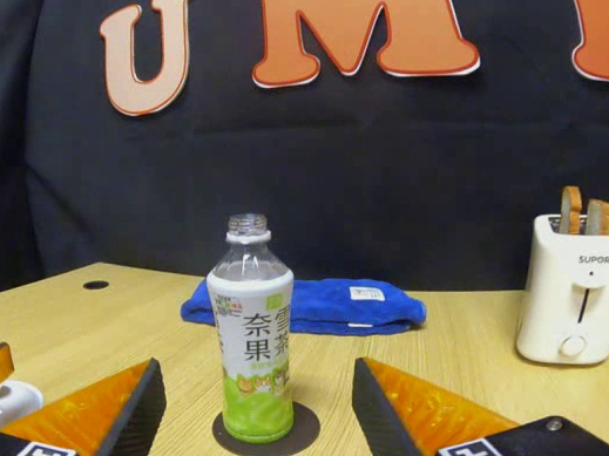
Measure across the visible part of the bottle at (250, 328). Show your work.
Physical span: about 4.4 cm
Endpoints: (217, 328), (289, 328)
Apparent span = 289 - 217 = 72 px
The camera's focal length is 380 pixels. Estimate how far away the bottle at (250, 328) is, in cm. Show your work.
Depth = focal length * physical span / apparent span = 380 * 4.4 / 72 = 23.2 cm
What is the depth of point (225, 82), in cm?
58.8
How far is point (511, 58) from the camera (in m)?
0.378
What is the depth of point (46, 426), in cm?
8.1
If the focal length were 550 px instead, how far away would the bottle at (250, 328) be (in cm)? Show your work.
Depth = focal length * physical span / apparent span = 550 * 4.4 / 72 = 33.6 cm
